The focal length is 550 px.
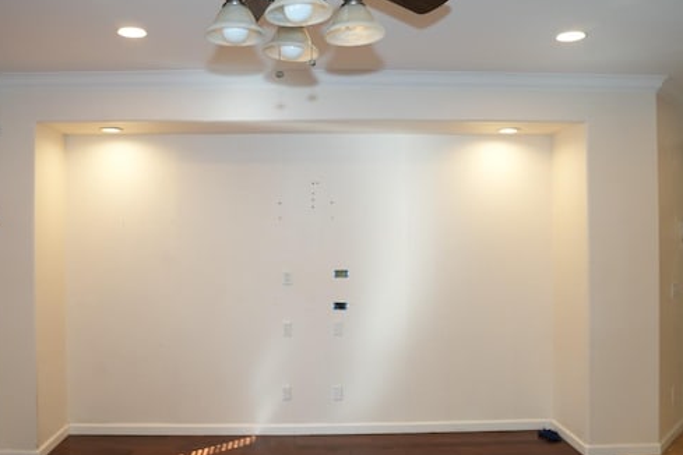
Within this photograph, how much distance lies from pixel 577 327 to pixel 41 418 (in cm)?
375

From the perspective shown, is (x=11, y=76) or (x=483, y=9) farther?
(x=11, y=76)

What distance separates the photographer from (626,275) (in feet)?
12.8

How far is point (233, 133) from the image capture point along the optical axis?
4.11 m

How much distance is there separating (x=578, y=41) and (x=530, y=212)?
152 centimetres

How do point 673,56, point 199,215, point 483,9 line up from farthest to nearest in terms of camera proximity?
point 199,215 → point 673,56 → point 483,9

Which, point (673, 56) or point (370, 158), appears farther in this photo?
point (370, 158)

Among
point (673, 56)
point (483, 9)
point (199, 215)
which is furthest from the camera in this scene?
point (199, 215)

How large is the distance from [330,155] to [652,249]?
7.62 feet

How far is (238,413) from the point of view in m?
4.15

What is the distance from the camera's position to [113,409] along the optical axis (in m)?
4.07

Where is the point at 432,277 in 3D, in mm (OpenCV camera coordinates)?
(686, 378, 4285)

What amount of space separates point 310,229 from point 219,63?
140cm

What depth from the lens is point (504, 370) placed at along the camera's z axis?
4324mm

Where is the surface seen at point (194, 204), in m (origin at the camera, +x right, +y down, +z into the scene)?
(-1.11, -0.17, 4.13)

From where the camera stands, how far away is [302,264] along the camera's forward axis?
4.20m

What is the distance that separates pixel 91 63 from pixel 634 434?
4339 mm

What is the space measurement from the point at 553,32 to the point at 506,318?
218cm

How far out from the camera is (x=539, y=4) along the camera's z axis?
2.64 m

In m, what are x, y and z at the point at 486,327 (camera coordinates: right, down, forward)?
(1.10, 0.76, 4.32)

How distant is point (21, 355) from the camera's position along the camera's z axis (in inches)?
140

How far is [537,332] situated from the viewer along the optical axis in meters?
4.35
